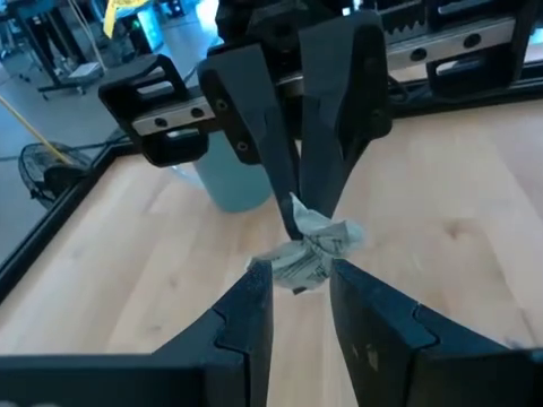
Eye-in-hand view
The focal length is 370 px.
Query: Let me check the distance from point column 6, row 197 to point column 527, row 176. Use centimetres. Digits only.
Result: 308.1
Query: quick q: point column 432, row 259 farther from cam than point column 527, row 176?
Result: No
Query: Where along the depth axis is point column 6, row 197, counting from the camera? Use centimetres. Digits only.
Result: 256.5
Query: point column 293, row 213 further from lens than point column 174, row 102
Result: No
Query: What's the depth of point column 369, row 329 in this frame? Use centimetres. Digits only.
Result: 7.6
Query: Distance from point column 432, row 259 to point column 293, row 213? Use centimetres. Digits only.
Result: 24.0
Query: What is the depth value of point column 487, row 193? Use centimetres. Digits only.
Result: 35.5
